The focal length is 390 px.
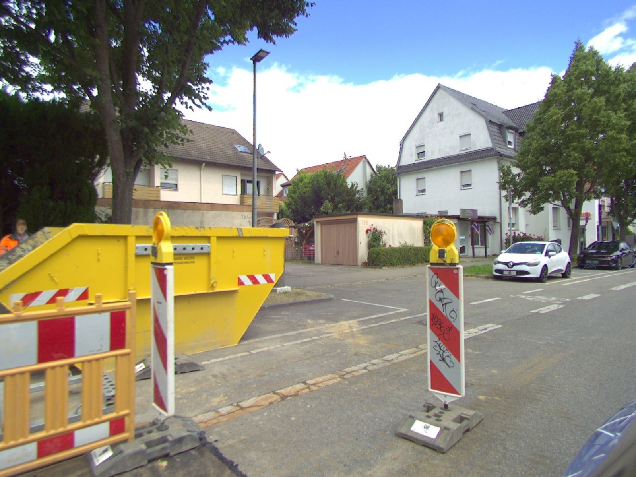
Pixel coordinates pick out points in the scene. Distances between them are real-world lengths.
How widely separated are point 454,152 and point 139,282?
3231 cm

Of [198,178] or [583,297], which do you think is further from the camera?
[198,178]

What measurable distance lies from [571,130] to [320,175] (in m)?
18.1

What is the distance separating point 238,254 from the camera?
564cm

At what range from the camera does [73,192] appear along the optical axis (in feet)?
30.7

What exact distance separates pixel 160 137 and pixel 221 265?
3.22 meters

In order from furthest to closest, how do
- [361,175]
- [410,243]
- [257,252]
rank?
[361,175] → [410,243] → [257,252]

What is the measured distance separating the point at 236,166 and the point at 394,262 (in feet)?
44.2

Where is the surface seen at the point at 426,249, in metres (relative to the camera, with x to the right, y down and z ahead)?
(5.49, 0.53, 20.55)

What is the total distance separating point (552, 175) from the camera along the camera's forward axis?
22725mm

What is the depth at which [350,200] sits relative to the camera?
29.0 meters

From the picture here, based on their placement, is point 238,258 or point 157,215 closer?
point 238,258

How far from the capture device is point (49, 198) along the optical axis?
925cm

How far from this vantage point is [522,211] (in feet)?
106

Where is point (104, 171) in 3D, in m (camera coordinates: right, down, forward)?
(-12.01, -3.64, 21.41)

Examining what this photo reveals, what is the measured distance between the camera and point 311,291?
414 inches

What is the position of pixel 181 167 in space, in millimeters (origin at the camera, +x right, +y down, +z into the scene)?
(-8512, -4242, 23918)

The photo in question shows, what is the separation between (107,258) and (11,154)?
6.75 metres

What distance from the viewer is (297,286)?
39.9 ft

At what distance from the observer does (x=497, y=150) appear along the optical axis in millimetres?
30001

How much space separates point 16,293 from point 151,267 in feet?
4.58

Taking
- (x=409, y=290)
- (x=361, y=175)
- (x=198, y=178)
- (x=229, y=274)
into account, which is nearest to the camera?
(x=229, y=274)

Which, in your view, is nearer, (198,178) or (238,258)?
(238,258)
